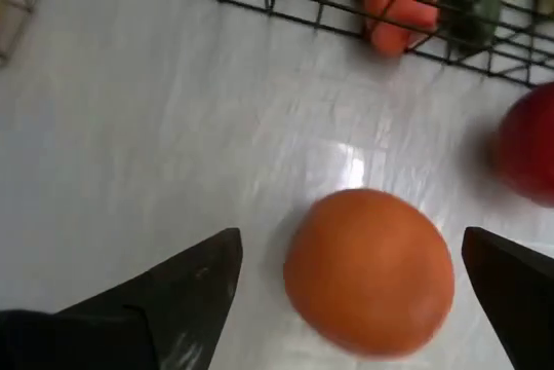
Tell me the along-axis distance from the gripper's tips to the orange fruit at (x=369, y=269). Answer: Approx. 0.016 m.
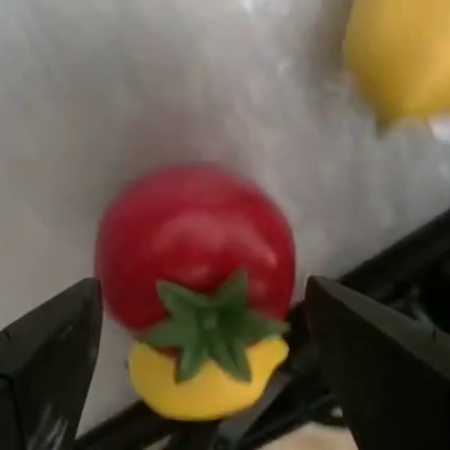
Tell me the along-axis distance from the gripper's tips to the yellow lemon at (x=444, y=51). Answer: Approx. 0.014 m.
